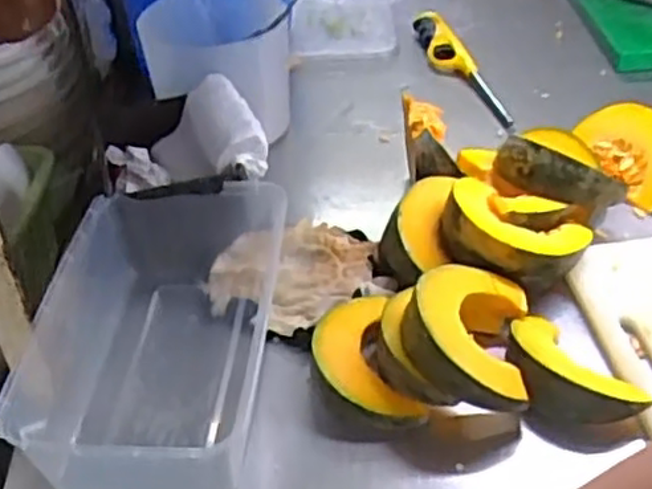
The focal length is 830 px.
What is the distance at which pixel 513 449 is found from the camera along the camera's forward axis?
568 millimetres

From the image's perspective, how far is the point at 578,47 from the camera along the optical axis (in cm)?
107.4

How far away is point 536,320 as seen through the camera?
0.64m

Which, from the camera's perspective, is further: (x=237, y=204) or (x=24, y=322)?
(x=237, y=204)

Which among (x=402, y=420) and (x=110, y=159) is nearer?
(x=402, y=420)

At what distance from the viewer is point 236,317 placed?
677mm

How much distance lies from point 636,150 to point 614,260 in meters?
0.16

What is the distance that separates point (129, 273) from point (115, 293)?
0.072ft

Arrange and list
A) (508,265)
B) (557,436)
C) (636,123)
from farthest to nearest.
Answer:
(636,123)
(508,265)
(557,436)

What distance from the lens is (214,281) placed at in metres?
0.72

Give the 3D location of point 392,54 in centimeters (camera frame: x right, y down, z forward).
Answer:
(8.9, -25.1, 110.1)

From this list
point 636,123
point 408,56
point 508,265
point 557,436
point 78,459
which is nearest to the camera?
point 78,459

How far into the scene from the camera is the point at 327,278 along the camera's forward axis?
703 millimetres

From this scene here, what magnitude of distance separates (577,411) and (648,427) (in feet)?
0.16

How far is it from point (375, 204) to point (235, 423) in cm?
47.5

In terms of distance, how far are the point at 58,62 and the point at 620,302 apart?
79.5 cm

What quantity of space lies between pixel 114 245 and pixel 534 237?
0.35m

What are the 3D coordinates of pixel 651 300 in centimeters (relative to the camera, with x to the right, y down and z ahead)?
(26.0, 4.4, 66.2)

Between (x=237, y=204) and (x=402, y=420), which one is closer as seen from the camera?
(x=402, y=420)

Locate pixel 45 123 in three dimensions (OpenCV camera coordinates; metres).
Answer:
(-0.386, -0.166, 1.149)

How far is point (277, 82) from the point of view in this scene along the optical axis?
0.90 m

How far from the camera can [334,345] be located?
24.57 inches

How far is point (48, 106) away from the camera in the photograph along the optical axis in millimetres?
1137
